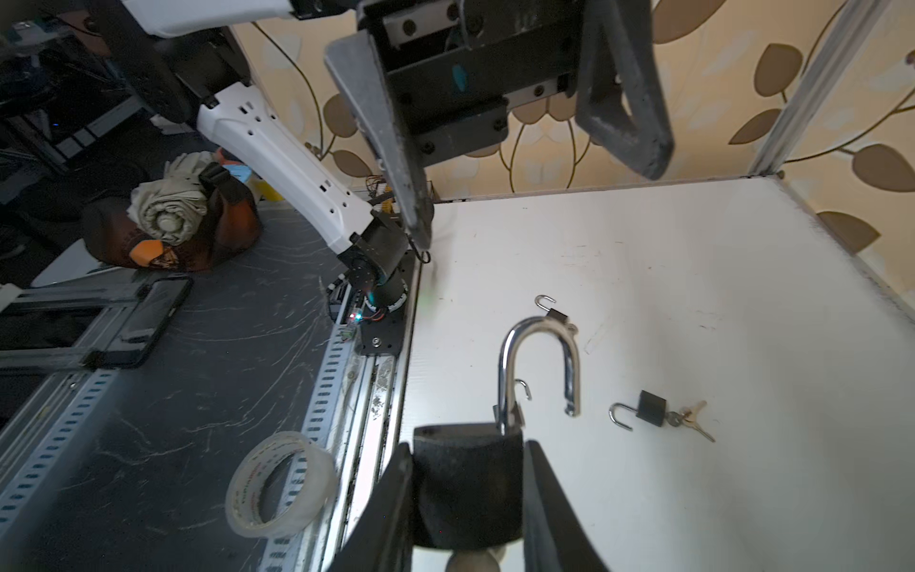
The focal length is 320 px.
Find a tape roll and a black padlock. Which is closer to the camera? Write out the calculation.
Tape roll: pixel (287, 444), depth ≈ 37.9 cm
Black padlock: pixel (468, 461), depth ≈ 8.4 cm
Comparison: 8.4 < 37.9
Closer to the camera: black padlock
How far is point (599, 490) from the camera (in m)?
0.354
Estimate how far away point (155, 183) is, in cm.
52.9
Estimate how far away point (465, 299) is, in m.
0.532
